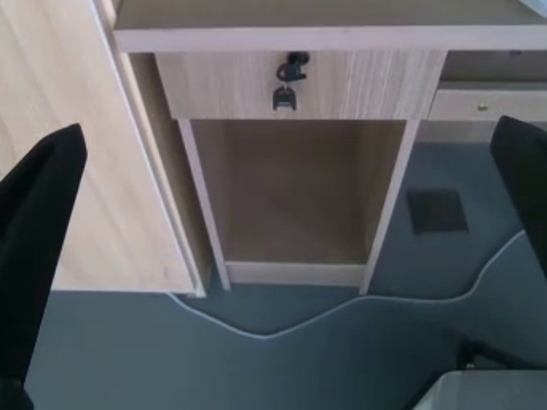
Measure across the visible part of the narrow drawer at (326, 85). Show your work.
Real size ~ 29.4 cm
Endpoints: (165, 87), (436, 84)
Apparent size = sqrt((436 - 165)**2 + (87 - 84)**2) = 271 px
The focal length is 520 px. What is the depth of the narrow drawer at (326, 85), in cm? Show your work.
Depth = focal length * real size / apparent size = 520 * 29.4 / 271 = 56.4 cm
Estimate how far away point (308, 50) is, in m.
0.52
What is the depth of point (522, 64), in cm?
59.3
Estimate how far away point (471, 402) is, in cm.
73.7
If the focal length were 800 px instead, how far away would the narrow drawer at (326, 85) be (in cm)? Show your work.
Depth = focal length * real size / apparent size = 800 * 29.4 / 271 = 86.8 cm
